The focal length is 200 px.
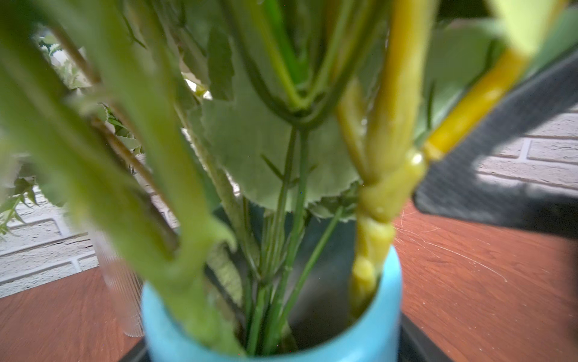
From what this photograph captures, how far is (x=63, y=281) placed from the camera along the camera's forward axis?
38.1 centimetres

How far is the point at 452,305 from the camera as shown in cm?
27.7

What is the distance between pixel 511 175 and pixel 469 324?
42.9cm

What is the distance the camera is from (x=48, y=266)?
39.4 cm

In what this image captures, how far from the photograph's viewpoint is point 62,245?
39.8 centimetres

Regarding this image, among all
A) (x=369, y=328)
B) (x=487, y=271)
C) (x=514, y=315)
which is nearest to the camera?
(x=369, y=328)

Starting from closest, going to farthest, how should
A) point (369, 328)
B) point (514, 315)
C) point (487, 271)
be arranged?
point (369, 328), point (514, 315), point (487, 271)

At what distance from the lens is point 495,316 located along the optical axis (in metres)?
0.261

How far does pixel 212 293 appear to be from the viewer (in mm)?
66

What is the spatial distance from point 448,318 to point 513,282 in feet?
0.464

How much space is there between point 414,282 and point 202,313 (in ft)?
1.181

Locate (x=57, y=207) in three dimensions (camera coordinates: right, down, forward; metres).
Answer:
(-0.431, 0.036, 0.384)

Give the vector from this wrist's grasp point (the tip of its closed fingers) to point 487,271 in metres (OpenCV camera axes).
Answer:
(0.329, 0.077, 0.232)

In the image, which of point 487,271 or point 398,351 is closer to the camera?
point 398,351

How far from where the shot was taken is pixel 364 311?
2.63 inches

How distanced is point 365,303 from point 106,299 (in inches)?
17.20

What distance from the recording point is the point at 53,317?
0.308 m

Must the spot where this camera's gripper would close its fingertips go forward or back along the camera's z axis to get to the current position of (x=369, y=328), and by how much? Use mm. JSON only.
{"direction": "back", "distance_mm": 39}

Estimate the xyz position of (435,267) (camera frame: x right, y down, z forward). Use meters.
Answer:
(0.257, 0.127, 0.343)

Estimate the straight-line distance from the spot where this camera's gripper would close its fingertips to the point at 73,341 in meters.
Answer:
0.365

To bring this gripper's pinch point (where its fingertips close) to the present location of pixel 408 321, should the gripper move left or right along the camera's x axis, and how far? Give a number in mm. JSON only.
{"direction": "right", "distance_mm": 42}

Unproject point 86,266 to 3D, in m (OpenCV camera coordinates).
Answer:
(-0.411, 0.154, 0.419)

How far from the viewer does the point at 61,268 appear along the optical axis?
403 mm

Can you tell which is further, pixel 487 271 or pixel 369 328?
pixel 487 271

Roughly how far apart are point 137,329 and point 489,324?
0.456 meters

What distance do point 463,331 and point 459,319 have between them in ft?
0.052

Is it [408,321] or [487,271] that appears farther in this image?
[487,271]
